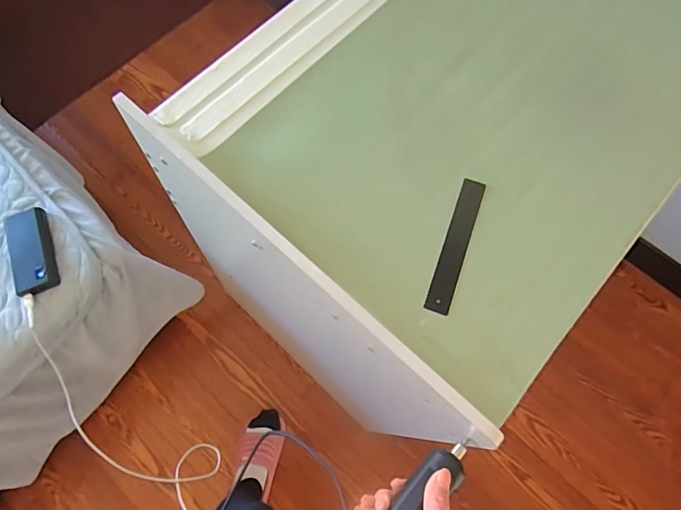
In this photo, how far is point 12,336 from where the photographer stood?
680 millimetres

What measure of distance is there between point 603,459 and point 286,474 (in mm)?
734

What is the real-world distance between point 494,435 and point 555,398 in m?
0.871

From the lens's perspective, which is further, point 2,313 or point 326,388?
point 326,388

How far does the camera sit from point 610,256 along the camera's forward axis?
1.608ft

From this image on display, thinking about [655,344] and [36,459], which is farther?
[655,344]

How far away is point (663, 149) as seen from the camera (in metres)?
0.550

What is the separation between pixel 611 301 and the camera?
1.281m

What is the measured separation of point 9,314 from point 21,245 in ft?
0.370

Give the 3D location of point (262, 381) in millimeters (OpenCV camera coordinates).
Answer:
(-194, 312, 1111)

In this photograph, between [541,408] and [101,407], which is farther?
[541,408]

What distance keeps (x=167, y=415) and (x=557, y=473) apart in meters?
0.921

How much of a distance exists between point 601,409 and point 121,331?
1106mm

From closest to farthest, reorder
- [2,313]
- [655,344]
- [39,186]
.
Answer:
1. [2,313]
2. [39,186]
3. [655,344]

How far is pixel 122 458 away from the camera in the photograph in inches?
40.18

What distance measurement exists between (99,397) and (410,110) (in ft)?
3.004

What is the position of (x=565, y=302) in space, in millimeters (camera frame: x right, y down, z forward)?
(220, 47, 474)

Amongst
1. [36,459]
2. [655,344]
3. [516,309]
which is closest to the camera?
[516,309]

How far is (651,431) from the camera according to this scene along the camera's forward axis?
114.3 cm

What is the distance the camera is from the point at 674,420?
1.194 meters

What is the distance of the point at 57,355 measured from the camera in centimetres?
74.7

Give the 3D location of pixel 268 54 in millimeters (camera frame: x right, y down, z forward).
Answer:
(-90, -249, 560)

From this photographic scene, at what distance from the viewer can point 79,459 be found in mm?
1000
